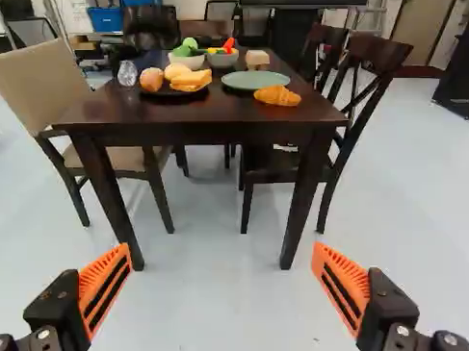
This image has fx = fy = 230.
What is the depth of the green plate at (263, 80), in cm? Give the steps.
Physical span ≈ 25.4 cm
Edges: (221, 80), (290, 80)
Span in the image = 290 − 221 = 69 px
Depth = focal length × physical span / span in the image = 230 × 25.4 / 69 = 84.7 cm
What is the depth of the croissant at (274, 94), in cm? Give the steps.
Physical span ≈ 13.1 cm
Edges: (256, 91), (300, 98)
Span in the image = √((300 − 256)² + (98 − 91)²) = 45 px
Depth = focal length × physical span / span in the image = 230 × 13.1 / 45 = 67.0 cm
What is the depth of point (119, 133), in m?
0.622
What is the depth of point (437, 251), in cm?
115.0
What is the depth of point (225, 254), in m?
1.122
